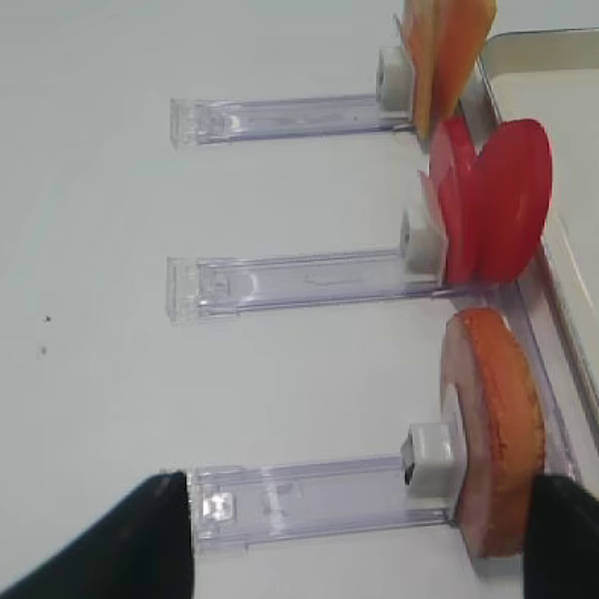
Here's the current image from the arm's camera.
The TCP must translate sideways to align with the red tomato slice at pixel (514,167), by 3in to the right.
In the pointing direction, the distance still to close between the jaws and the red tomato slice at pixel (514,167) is 9in.
